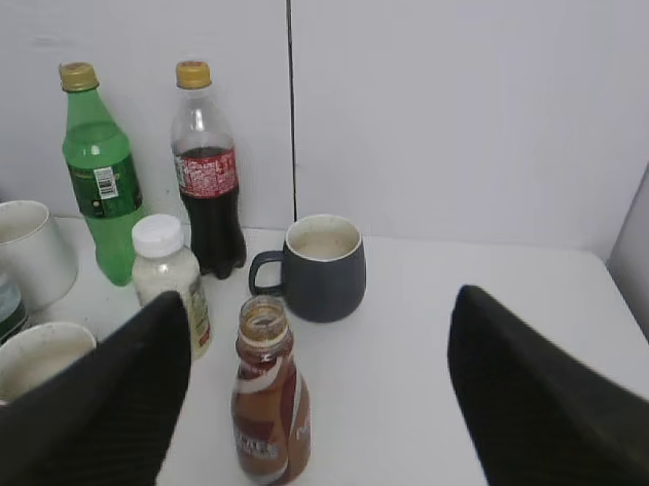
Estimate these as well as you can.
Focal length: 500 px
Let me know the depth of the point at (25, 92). Somewhere near 561 mm.
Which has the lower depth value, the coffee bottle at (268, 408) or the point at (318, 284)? Should be the coffee bottle at (268, 408).
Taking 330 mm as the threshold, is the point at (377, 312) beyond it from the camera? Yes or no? Yes.
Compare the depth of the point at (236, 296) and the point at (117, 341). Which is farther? The point at (236, 296), by depth.
